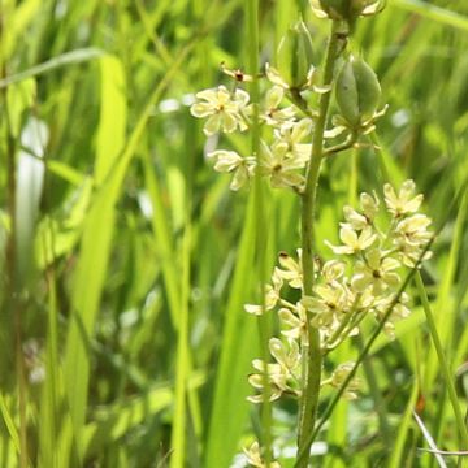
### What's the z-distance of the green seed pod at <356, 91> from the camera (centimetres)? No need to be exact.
Approx. 48 cm

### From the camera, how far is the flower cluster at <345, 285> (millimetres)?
Approx. 498 mm

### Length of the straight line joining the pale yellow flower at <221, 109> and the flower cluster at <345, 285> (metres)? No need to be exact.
Approx. 0.06 m

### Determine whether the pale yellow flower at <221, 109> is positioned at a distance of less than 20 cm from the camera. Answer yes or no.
No

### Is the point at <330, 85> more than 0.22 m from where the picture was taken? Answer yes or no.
Yes

